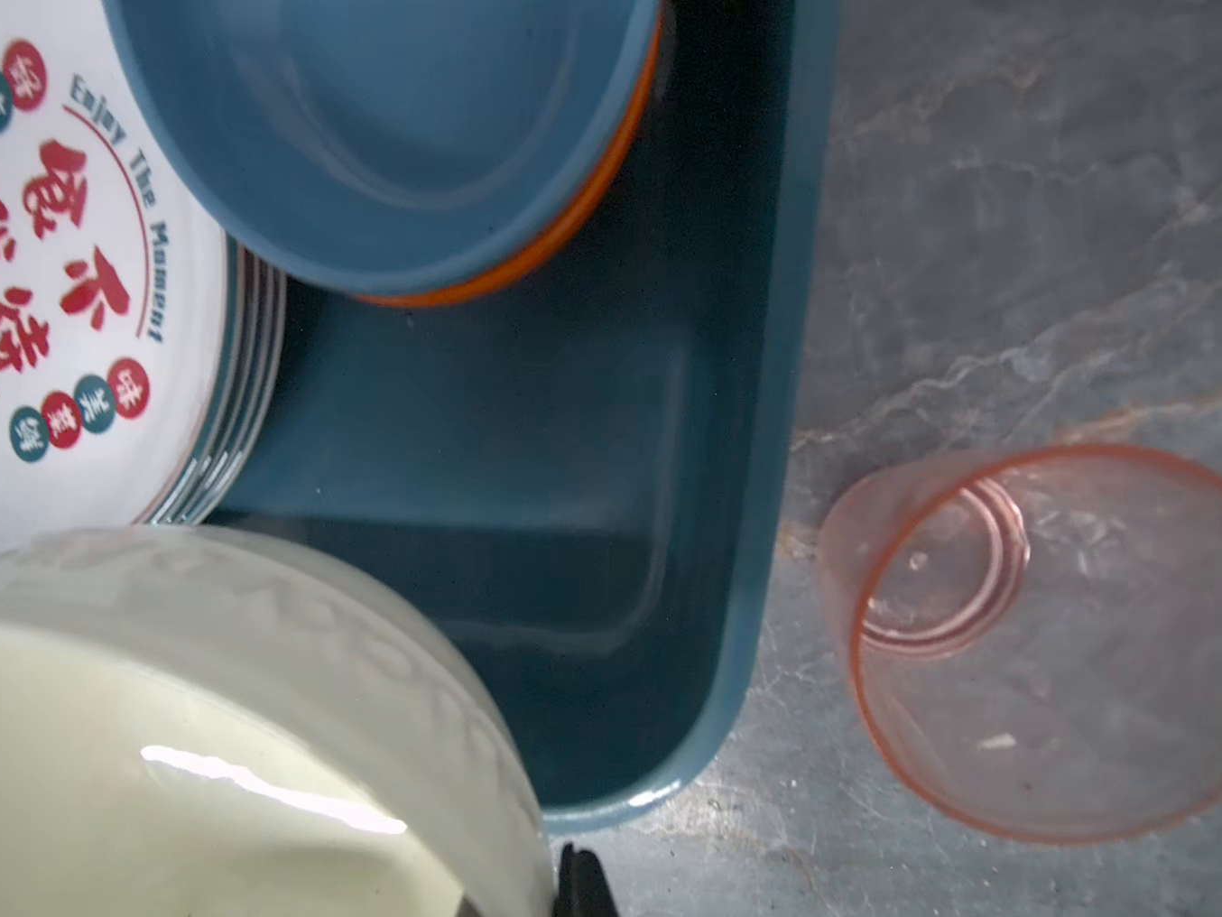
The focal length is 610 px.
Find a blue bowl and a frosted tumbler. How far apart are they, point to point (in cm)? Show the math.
Blue bowl: at (384, 137), depth ~ 15.9 cm
Frosted tumbler: at (1070, 599), depth ~ 17.9 cm
Difference across the image ~ 23.0 cm
Depth difference = 17.9 - 15.9 = 2.0 cm
Total distance = sqrt(difference across the image**2 + depth difference**2) = sqrt(23.0**2 + 2.0**2) = 23.1 cm
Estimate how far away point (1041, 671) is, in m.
0.185
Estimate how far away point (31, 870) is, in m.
0.109
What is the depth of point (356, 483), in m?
0.220
